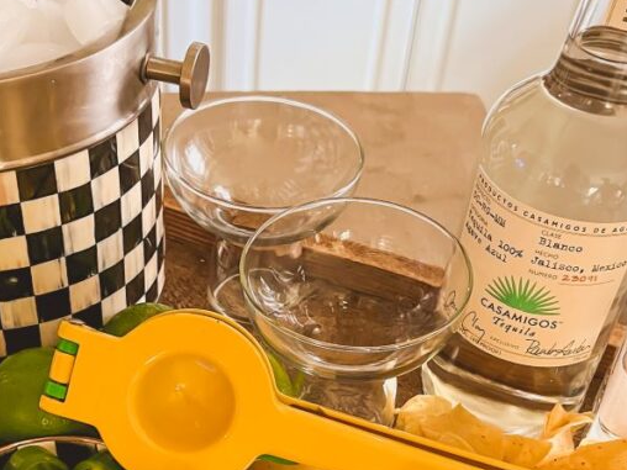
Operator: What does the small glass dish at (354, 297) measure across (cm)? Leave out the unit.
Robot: 10.1
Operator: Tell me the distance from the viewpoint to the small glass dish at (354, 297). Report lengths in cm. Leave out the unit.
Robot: 67.0
